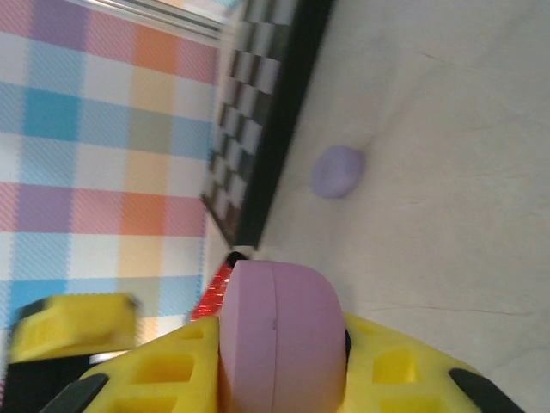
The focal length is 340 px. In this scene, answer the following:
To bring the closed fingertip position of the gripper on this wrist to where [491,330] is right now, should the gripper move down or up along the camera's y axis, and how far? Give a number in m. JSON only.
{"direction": "down", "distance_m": 0.043}

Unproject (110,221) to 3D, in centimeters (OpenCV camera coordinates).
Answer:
(-32.2, 2.8, 67.4)

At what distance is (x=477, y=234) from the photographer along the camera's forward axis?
224mm

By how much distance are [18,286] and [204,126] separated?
476 millimetres

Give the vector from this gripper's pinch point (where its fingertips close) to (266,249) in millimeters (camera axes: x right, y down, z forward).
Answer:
(-7, 24, 382)

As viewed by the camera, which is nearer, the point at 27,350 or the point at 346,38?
the point at 27,350

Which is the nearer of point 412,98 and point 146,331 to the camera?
point 412,98

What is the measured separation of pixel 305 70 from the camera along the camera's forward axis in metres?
0.40

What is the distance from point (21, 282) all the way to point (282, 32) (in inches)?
24.12

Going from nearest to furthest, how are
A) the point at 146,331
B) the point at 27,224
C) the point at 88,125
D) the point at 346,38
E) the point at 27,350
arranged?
the point at 27,350, the point at 346,38, the point at 27,224, the point at 88,125, the point at 146,331

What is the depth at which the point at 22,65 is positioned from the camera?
23.70 inches

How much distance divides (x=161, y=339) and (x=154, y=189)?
2.232 feet

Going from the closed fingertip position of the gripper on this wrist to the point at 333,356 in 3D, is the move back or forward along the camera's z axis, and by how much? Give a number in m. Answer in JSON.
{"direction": "back", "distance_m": 0.024}

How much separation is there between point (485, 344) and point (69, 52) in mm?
773

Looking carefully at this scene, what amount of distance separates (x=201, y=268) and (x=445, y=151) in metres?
0.62

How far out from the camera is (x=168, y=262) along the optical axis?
73.2 cm

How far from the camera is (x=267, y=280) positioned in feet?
0.24

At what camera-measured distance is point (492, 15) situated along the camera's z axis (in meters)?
0.22

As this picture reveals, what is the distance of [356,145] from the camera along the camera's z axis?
331 mm

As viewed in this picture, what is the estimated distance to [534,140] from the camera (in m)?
0.20

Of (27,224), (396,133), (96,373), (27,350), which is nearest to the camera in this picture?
(96,373)

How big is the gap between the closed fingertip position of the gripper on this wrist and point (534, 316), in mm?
182

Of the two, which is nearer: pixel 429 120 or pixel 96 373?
pixel 96 373

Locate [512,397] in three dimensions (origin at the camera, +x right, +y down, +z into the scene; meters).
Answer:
(0.144, 0.113, 0.199)

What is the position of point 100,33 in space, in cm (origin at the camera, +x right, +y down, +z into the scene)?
(-33.7, -34.4, 66.3)

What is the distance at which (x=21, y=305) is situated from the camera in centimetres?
60.4

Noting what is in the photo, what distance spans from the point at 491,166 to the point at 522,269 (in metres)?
0.07
